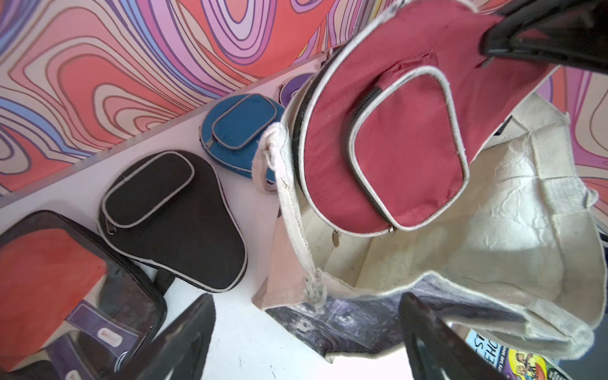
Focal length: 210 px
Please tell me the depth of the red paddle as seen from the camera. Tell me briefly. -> Roughly 31.8cm.
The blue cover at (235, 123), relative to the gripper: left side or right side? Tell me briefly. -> Confirmed: left.
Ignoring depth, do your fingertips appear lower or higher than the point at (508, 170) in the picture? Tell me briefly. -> The fingertips are lower in the picture.
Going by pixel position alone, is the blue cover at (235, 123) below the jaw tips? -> No.
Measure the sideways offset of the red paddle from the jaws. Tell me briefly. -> About 34.9cm left, I think.
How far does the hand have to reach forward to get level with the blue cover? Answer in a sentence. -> It's 40.3cm.
